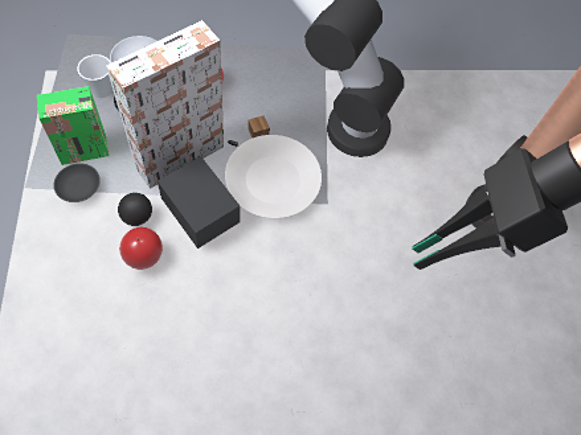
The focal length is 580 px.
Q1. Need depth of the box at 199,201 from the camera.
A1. The box at 199,201 sits 110.7 centimeters from the camera.

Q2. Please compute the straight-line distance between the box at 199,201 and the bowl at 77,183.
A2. In the real scene, the box at 199,201 and the bowl at 77,183 are separated by 27.9 centimeters, point to point.

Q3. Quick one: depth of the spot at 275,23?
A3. In this image, the depth of the spot at 275,23 is roughly 248.8 centimeters.

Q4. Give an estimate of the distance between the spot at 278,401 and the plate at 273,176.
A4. The distance of the spot at 278,401 from the plate at 273,176 is about 45.4 centimeters.

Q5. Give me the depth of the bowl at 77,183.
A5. From where the picture was taken, the bowl at 77,183 is about 118.1 centimeters away.

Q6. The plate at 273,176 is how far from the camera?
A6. The range from the camera to the plate at 273,176 is 122.7 centimeters.

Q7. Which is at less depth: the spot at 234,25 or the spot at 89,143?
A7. Of the spot at 234,25 and the spot at 89,143, nearest the camera position is the spot at 89,143.

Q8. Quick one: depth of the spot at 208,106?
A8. The range from the camera to the spot at 208,106 is 109.4 centimeters.

